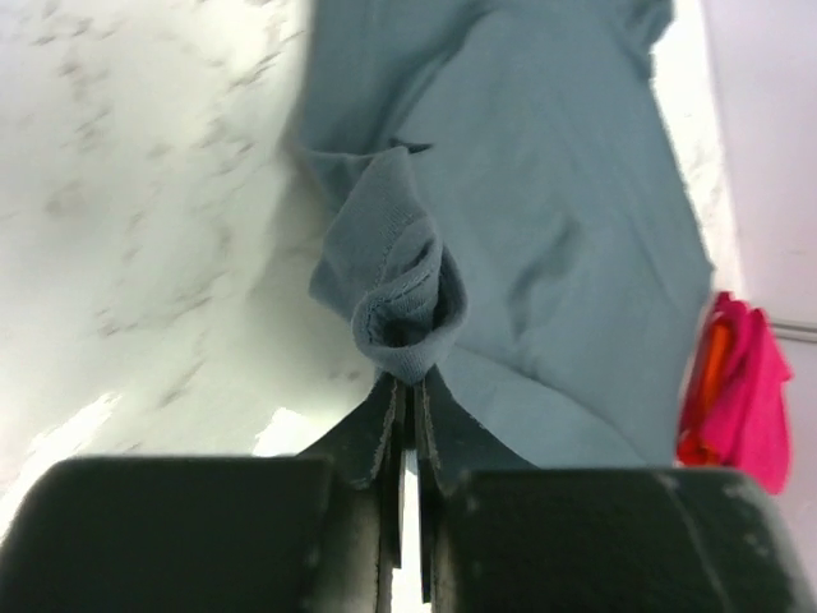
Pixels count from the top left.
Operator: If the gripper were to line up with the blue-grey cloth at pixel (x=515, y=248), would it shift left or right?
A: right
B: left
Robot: A
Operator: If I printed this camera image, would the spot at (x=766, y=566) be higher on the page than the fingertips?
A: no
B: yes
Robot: A
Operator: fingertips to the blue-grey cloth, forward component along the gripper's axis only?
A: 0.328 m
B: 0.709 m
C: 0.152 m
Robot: C
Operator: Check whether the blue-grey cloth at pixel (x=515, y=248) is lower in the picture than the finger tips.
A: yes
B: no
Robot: B
